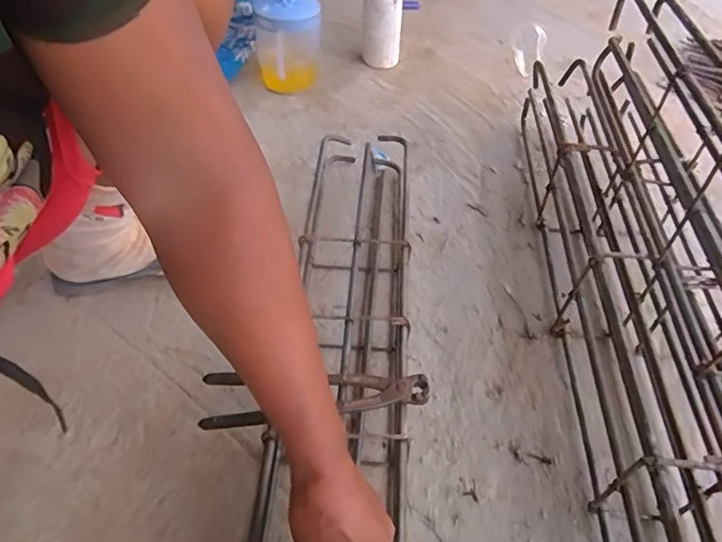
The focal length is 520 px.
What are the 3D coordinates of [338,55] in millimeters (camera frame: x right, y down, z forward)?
(-52, -501, 1199)

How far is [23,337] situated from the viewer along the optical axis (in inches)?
24.70

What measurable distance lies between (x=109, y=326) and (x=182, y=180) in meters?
0.434

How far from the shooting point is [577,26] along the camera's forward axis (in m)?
1.290

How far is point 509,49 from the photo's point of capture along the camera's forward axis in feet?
3.958

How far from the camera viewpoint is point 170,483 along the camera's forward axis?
20.90 inches

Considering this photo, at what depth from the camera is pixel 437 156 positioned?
92.3 centimetres

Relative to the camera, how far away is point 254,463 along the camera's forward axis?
0.549 meters

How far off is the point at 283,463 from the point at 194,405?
0.125 m

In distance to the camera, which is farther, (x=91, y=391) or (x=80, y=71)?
(x=91, y=391)

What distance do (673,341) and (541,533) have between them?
0.249 m

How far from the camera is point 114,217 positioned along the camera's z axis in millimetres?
587

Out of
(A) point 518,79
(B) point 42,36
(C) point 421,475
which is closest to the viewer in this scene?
(B) point 42,36

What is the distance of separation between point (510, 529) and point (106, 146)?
48.7 centimetres

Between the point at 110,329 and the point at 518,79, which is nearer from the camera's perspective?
the point at 110,329

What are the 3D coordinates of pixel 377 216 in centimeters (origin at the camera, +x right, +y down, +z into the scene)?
(2.6, -8.3, 79.5)

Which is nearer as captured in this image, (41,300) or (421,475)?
(421,475)

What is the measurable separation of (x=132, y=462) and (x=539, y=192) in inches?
27.49

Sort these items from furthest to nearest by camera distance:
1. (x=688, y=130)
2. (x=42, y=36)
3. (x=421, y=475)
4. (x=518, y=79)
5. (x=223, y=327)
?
(x=518, y=79) → (x=688, y=130) → (x=421, y=475) → (x=223, y=327) → (x=42, y=36)

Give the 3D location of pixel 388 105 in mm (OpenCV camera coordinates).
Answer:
(56, -330, 1031)

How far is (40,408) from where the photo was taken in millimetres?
569

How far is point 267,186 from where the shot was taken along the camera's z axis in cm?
32.3

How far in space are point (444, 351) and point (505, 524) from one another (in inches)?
8.16
